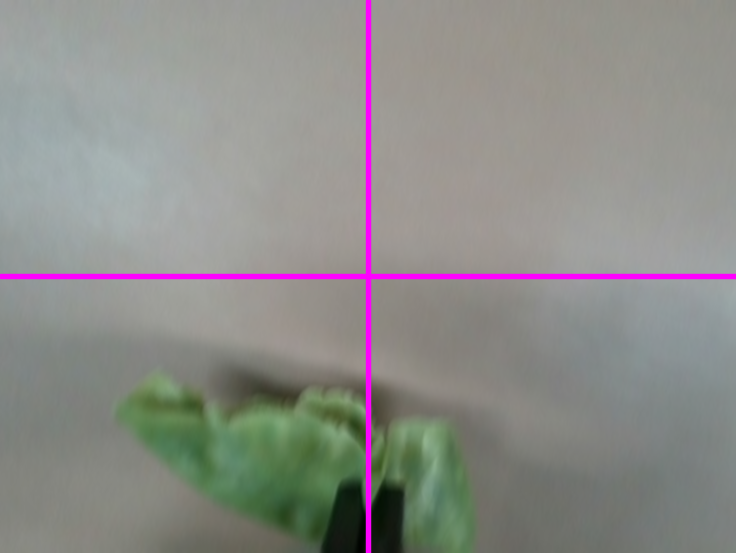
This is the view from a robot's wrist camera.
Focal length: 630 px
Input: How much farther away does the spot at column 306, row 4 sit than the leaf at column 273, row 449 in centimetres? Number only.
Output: 5.1
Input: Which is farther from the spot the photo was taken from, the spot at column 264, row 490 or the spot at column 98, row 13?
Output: spot at column 98, row 13
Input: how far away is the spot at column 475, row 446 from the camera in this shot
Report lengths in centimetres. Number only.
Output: 22.1
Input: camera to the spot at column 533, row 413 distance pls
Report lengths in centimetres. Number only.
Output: 22.1
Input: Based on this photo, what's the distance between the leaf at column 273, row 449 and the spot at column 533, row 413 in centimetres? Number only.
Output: 10.3
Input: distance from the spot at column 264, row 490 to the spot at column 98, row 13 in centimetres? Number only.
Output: 15.8
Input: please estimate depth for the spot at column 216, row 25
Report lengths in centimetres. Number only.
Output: 21.1
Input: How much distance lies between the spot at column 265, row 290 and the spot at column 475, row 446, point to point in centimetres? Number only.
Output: 9.2
